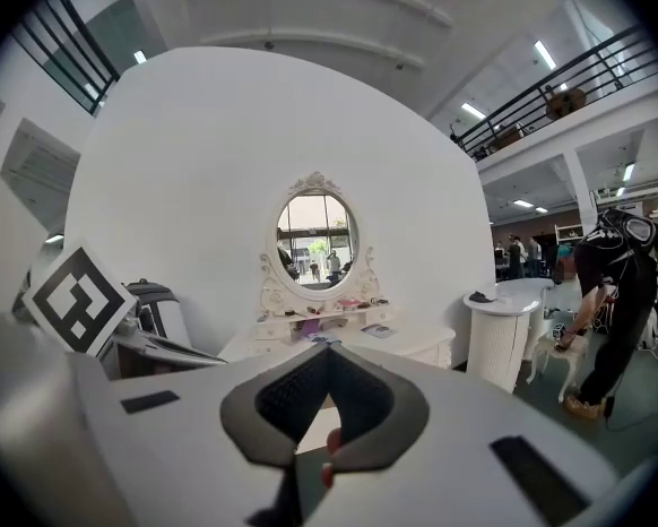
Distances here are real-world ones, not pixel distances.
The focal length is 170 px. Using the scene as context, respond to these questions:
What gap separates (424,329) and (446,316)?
24.42 inches

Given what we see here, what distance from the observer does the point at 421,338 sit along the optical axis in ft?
2.035

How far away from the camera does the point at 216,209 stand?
79.0cm

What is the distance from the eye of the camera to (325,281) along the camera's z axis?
944 millimetres

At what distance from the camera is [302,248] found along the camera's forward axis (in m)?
0.922

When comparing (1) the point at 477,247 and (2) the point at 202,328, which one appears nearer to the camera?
(2) the point at 202,328

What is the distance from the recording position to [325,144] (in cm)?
93.6

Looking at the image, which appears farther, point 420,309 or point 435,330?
point 420,309

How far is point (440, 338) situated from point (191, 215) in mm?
1319

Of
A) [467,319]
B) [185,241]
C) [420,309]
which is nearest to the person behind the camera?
[185,241]

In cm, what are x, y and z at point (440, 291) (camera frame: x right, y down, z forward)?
(79.7, 20.0, 109.7)

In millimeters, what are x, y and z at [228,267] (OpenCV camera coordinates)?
(-516, 21, 810)

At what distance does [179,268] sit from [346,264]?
36.51 inches

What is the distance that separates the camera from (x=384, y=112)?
1079mm

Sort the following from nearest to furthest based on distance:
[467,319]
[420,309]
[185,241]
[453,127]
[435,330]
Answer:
1. [435,330]
2. [185,241]
3. [420,309]
4. [467,319]
5. [453,127]

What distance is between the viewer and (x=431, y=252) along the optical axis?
1084 mm

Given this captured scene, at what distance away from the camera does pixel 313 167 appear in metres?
0.916

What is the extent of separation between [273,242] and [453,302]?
4.404ft

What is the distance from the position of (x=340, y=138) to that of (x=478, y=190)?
1.456 metres

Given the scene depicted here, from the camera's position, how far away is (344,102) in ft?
3.250

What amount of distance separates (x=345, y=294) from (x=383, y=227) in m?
0.462

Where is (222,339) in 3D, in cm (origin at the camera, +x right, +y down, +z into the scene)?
(-56.9, 40.9, 78.5)

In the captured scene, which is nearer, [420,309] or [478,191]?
[420,309]
